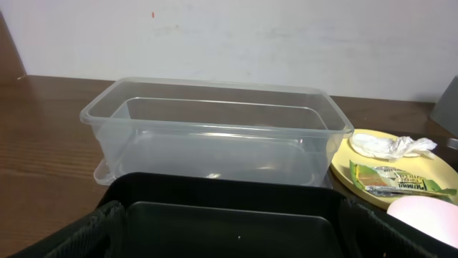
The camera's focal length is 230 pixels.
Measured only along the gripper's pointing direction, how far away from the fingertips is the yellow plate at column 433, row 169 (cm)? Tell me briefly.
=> Close to 22.7 centimetres.
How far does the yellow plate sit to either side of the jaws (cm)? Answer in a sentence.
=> I'd say 31.9 centimetres right.
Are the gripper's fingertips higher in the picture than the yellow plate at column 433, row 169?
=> No.
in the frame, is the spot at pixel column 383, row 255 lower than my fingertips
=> Yes.
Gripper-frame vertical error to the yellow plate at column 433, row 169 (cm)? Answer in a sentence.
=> Go 14.4 centimetres down.
